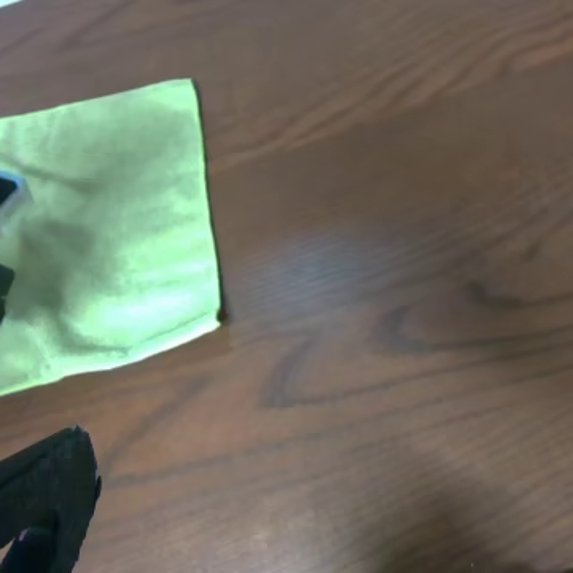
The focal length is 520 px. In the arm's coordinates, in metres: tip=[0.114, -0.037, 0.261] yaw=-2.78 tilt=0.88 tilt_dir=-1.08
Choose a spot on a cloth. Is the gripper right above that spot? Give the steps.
Cloth: at (105, 245)
Spot straight below the gripper: (398, 512)
Offset right in the image ≈ -0.246 m
Offset up in the image ≈ 0.209 m
Image right, in the arm's axes = (cos(yaw), sin(yaw)) = (cos(-2.78), sin(-2.78)) = (-0.935, -0.354)
Image up, in the arm's axes = (-sin(yaw), cos(yaw)) = (0.354, -0.935)
Move = offset right × image right + offset up × image up = -0.246 × (-0.935, -0.354) + 0.209 × (0.354, -0.935) = (0.304, -0.108) m
Goal = tip + move = (0.114, -0.037) + (0.304, -0.108) = (0.418, -0.145) m
Distance to move = √(0.304² + (-0.108)²) = 0.323 m
Lined up (within 0.02 m)? 0.323 ≥ 0.02, so no
